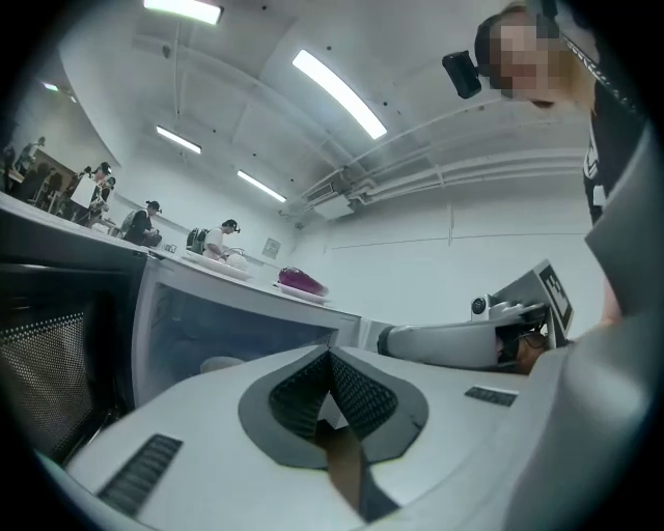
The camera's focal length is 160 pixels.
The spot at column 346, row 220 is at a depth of 3.4m.
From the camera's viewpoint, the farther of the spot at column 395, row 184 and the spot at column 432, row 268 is the spot at column 395, row 184.
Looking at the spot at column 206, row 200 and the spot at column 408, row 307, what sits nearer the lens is the spot at column 408, row 307.
